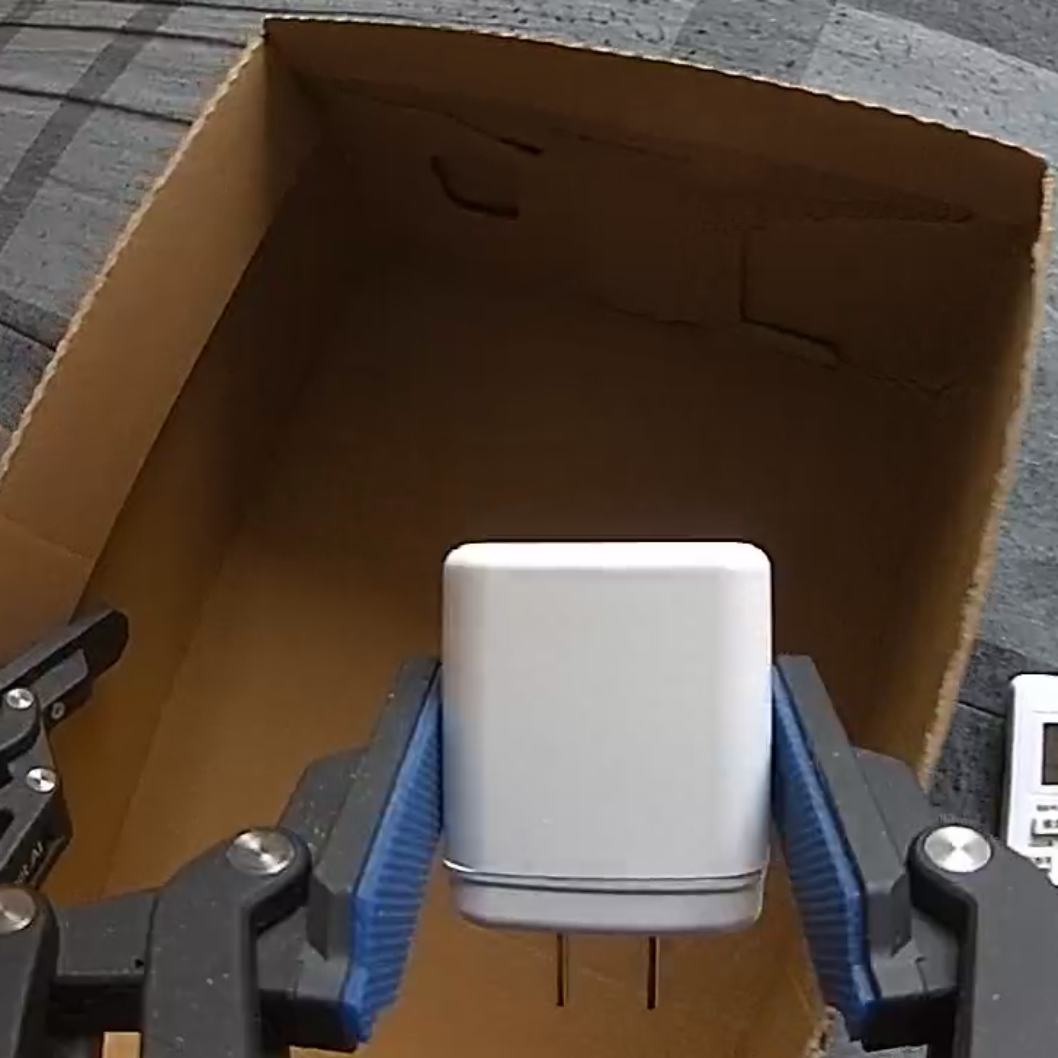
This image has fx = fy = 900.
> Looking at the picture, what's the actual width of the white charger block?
About 40 millimeters
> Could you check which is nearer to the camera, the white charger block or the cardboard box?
The white charger block
